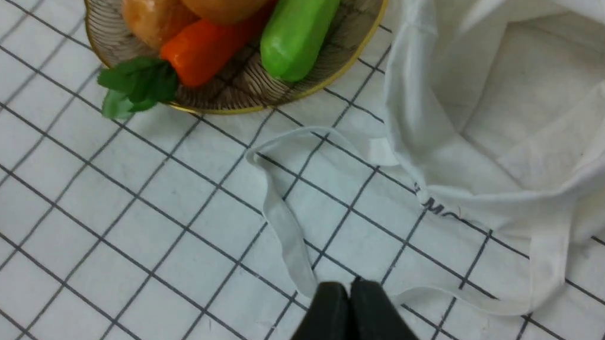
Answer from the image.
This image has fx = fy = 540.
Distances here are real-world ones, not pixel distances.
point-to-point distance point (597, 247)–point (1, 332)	43.1 cm
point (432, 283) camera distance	38.6 cm
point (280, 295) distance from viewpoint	38.4 cm
